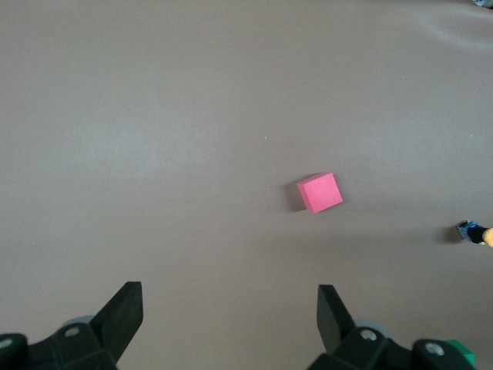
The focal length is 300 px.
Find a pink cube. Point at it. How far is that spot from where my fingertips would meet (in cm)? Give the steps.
Where the fingertips would meet: at (230, 301), depth ~ 16.4 cm
Pink cube: at (319, 190), depth ~ 55.9 cm
Ahead = object depth - fingertip depth = 55.9 - 16.4 = 39.5 cm
Right of the fingertips ~ 14.2 cm
Down from the fingertips ~ -5.8 cm
Straight-line distance = sqrt(ahead**2 + right**2 + down**2) = sqrt(39.5**2 + 14.2**2 + (-5.8)**2) = 42.4 cm
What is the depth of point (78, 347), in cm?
9.6
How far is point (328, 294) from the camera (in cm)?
13.6
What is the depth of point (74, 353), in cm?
9.2
